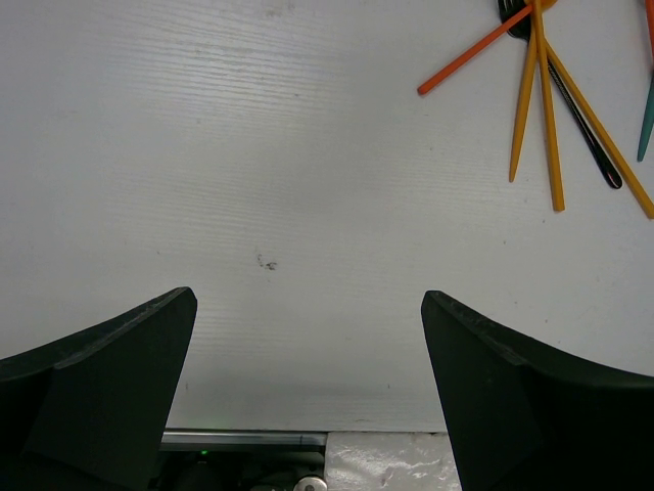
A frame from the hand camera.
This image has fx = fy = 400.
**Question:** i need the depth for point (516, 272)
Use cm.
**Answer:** About 33.7 centimeters from the camera.

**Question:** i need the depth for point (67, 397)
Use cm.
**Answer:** About 7.6 centimeters from the camera.

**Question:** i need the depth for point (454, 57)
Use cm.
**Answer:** About 30.7 centimeters from the camera.

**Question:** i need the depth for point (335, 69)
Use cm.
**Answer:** About 29.6 centimeters from the camera.

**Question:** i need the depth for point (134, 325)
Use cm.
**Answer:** About 10.3 centimeters from the camera.

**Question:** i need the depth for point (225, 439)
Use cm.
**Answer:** About 32.5 centimeters from the camera.

